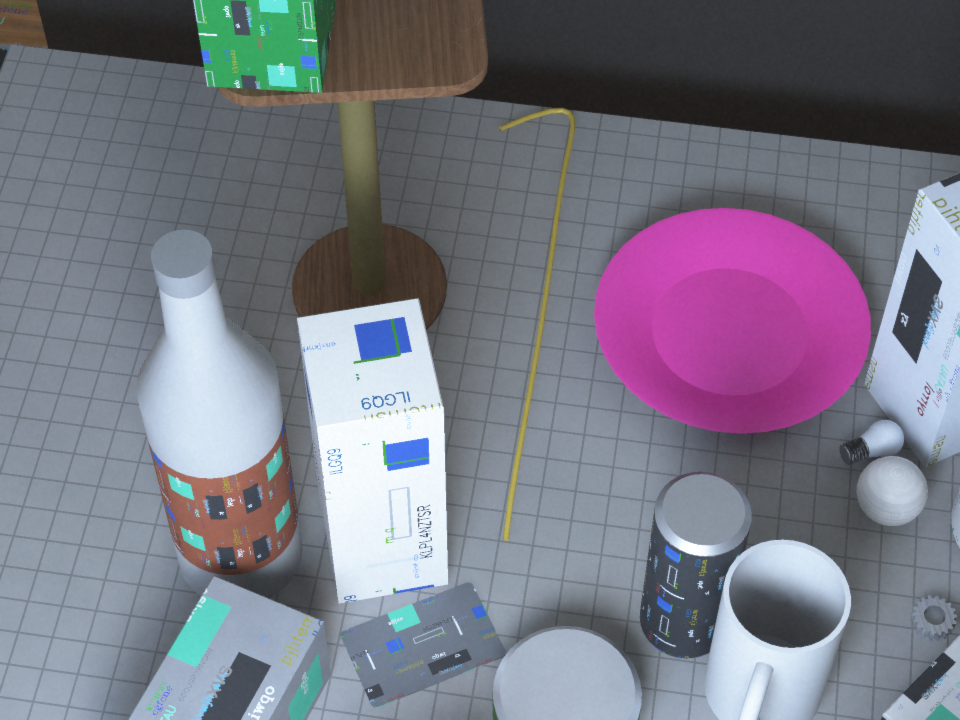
Q1. How far does the camera sit from the gear (centimetres)? Format: JSON
A1. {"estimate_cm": 123.0}

Q2. The box near <377, 447> width (centimetres)? Format: JSON
A2. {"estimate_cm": 7.0}

Q3. I'm curious how wide the card is. (in centimetres) Format: JSON
A3. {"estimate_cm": 5.2}

Q4. Give me the range from the camera to the box near <377, 447>. (in centimetres) Format: JSON
A4. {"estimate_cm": 110.0}

